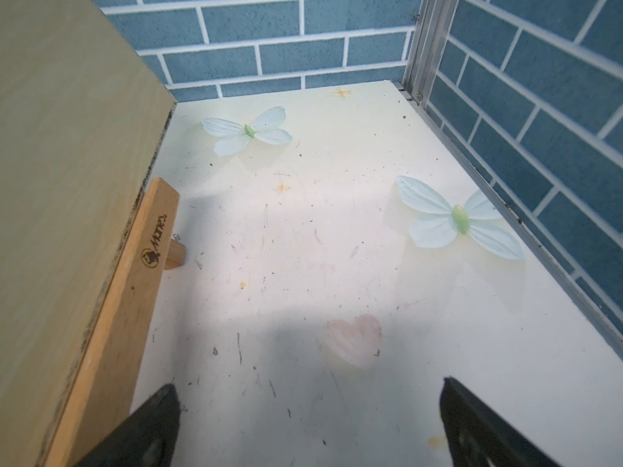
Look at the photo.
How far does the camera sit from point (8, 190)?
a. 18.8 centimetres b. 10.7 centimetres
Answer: b
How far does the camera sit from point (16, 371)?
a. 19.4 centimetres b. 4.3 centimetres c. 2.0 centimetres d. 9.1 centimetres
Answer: d
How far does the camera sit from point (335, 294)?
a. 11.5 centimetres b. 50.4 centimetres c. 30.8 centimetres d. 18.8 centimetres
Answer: d
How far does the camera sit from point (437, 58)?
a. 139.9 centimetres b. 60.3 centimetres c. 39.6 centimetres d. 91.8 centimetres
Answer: c
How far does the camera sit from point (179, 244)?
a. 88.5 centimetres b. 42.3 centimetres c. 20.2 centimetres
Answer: c
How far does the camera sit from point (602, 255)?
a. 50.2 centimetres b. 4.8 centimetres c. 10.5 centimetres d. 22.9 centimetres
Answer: d
